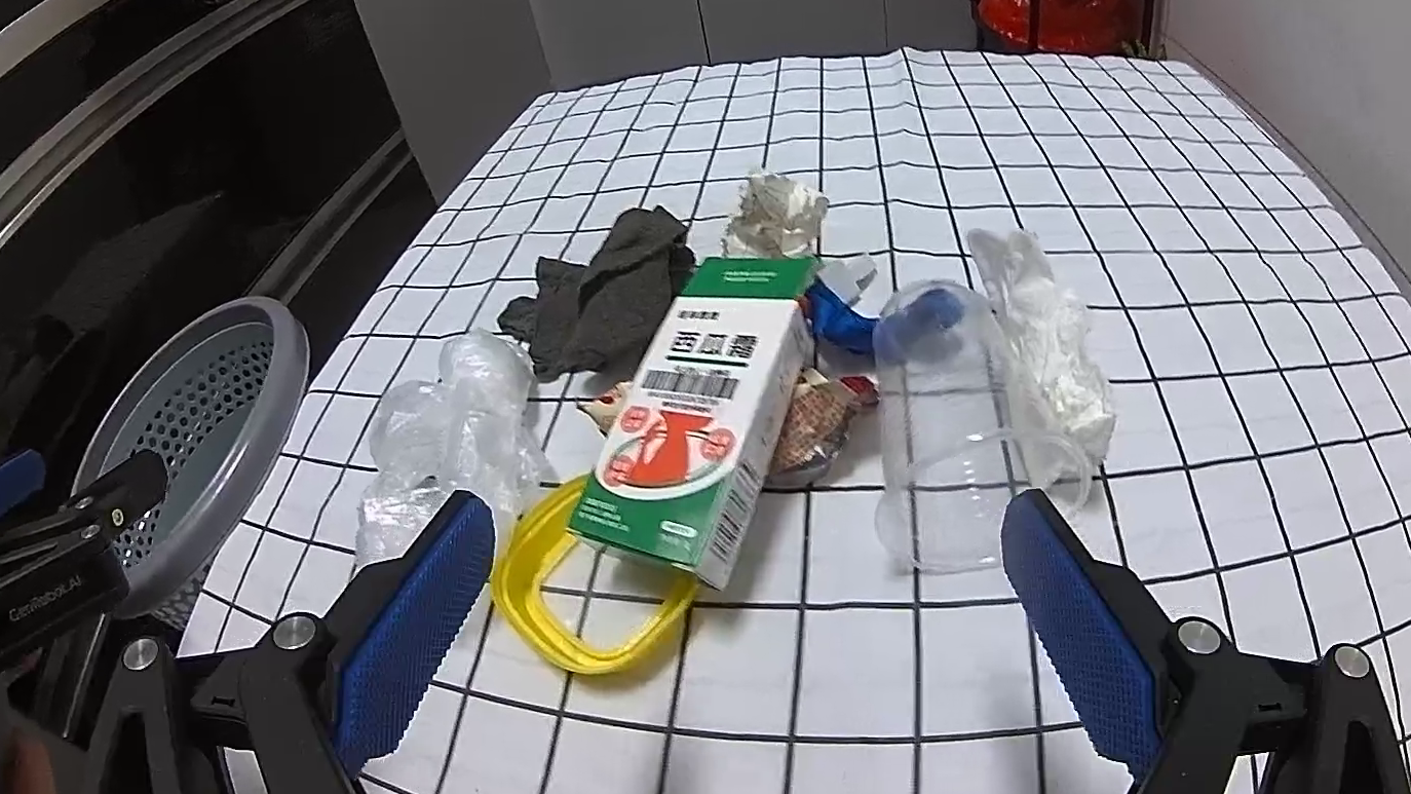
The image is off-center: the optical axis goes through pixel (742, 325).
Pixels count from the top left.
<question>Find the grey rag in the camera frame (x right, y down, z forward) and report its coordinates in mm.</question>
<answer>(-69, -7, 273)</answer>
